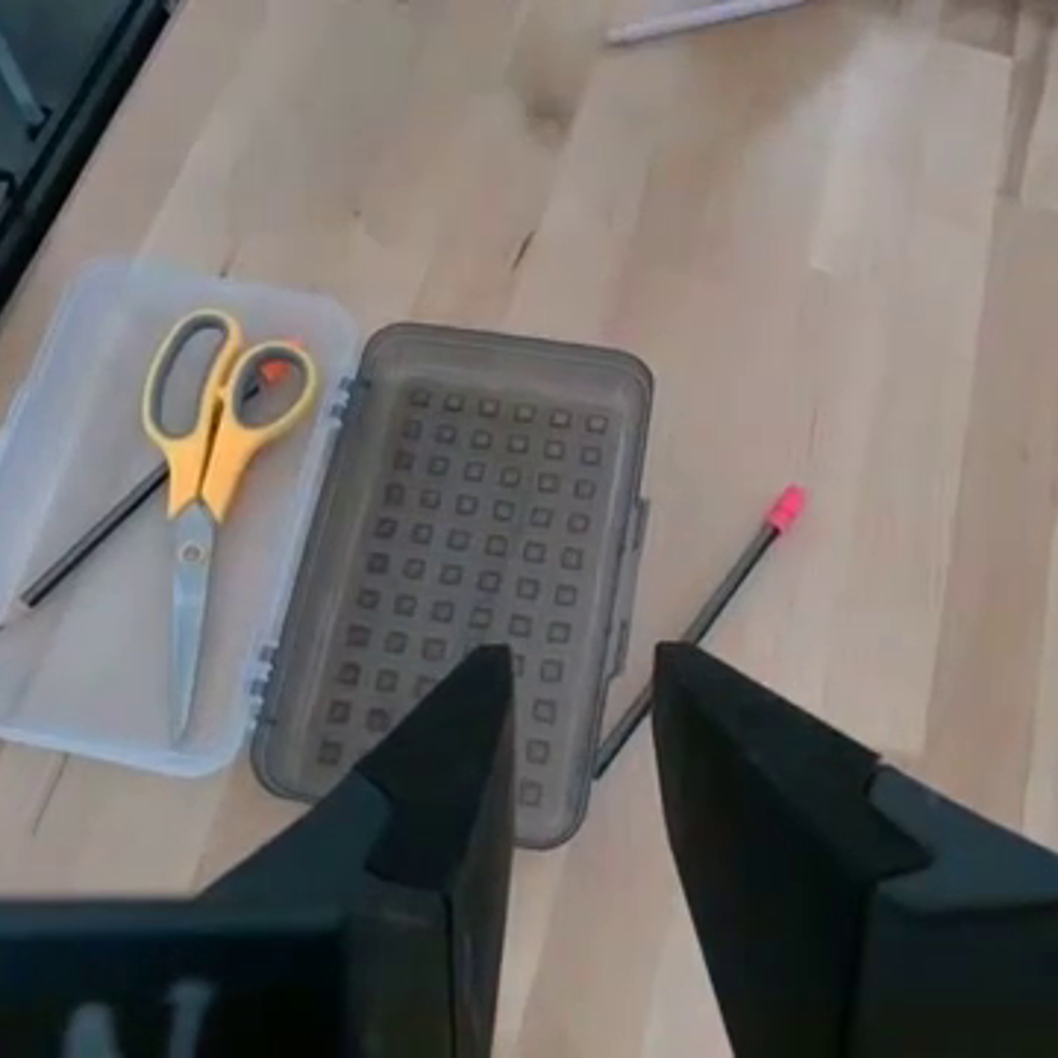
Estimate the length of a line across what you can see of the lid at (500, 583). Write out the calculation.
Physical size ≈ 14.8 cm
Endpoints: (305, 544), (628, 609)
Size in pixels = √((628 − 305)² + (609 − 544)²) = 329 px
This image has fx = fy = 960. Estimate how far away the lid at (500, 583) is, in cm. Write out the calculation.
Distance from the camera = focal length × physical size ÷ size in pixels = 960 × 14.8 ÷ 329 = 43.2 cm
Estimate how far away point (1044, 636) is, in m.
0.442
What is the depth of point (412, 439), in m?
0.448
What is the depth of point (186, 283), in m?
0.475
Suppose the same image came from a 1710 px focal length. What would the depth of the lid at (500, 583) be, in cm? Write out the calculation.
Distance from the camera = focal length × physical size ÷ size in pixels = 1710 × 14.8 ÷ 329 = 76.9 cm
